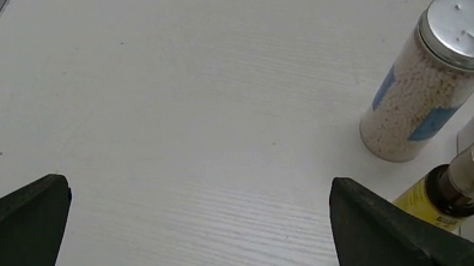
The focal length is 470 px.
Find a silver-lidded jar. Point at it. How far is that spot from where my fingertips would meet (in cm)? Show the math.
Where the fingertips would meet: at (196, 187), depth ≈ 14.9 cm
Silver-lidded jar: at (463, 34), depth ≈ 30.0 cm
Ahead = object depth - fingertip depth = 30.0 - 14.9 = 15.1 cm
Right of the fingertips ≈ 16.6 cm
Down from the fingertips ≈ -8.1 cm
Straight-line distance = √(ahead² + right² + down²) = √(15.1² + 16.6² + (-8.1)²) = 23.9 cm
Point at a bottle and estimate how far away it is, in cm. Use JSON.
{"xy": [450, 194], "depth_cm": 28.2}
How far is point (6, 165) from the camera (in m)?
0.41
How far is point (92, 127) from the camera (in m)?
0.43
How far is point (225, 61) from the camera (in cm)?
46.9
